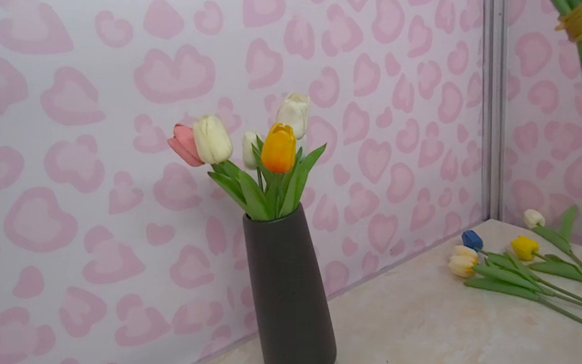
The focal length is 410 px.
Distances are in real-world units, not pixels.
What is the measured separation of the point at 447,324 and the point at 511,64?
0.506 metres

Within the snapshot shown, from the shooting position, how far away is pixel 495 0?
2.487 ft

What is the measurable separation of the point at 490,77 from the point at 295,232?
1.868ft

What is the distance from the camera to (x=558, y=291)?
0.576 meters

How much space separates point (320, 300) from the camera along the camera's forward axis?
1.620ft

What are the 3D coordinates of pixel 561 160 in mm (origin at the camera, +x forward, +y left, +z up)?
(737, -510, 37)

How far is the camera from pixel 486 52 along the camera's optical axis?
0.789 m

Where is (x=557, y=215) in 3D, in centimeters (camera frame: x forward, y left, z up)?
(76.3, -52.5, -6.3)

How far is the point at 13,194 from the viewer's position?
1.587 ft

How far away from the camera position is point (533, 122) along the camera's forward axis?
0.770m

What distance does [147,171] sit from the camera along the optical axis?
1.793 ft

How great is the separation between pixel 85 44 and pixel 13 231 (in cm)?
21.7

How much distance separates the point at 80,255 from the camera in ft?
1.715

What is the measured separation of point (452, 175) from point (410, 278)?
9.68 inches

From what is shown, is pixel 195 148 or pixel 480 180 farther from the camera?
pixel 480 180

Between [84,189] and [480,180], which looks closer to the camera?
[84,189]
